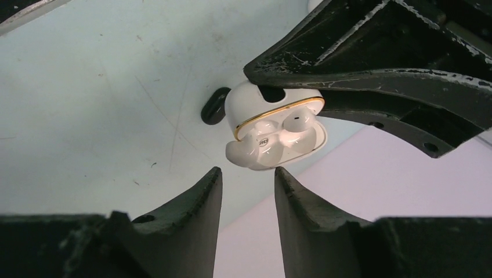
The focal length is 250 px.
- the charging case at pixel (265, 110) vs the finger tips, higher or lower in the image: Higher.
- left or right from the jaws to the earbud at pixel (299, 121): Right.
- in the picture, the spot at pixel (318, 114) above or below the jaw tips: Above.
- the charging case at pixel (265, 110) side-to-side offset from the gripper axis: 10 mm right.
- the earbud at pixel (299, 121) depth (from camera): 135 mm.
